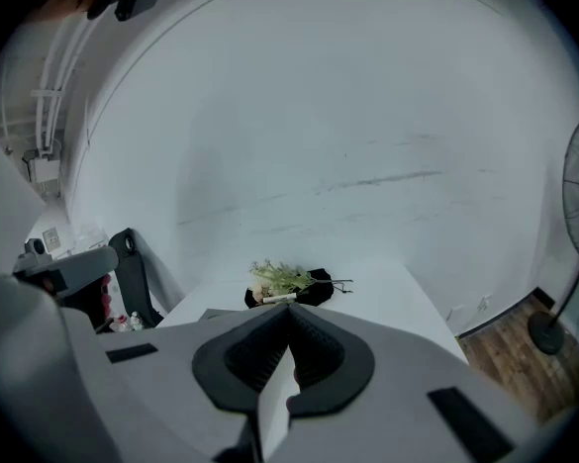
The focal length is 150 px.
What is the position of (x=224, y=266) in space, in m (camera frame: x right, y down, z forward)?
(-0.285, 0.155, 0.614)

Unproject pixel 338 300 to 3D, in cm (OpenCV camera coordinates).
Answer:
(14.6, 20.4, 40.9)

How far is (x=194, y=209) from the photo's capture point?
554mm

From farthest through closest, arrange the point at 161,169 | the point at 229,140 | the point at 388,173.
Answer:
the point at 161,169 → the point at 229,140 → the point at 388,173

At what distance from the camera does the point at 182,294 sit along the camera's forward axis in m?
0.779

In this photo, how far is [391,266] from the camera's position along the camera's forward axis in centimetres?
46.9

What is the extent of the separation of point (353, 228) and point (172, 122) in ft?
2.746

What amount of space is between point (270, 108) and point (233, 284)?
687 millimetres

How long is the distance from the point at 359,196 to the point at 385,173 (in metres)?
0.107

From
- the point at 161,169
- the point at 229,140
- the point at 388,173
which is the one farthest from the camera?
the point at 161,169

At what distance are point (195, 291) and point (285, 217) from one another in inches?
21.73

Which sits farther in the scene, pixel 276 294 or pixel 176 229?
pixel 176 229

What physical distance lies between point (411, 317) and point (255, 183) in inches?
23.16

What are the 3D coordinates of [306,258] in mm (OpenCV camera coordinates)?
(60, 97, 521)

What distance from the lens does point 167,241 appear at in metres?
0.656

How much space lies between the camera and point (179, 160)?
0.499 meters

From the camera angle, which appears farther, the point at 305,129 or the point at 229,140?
the point at 229,140

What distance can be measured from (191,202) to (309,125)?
1.741ft

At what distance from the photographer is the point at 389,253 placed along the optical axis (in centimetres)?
45.7

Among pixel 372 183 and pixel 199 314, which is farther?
pixel 199 314

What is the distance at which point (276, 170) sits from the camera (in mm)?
448

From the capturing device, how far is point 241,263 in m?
0.588

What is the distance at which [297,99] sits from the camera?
1.197ft
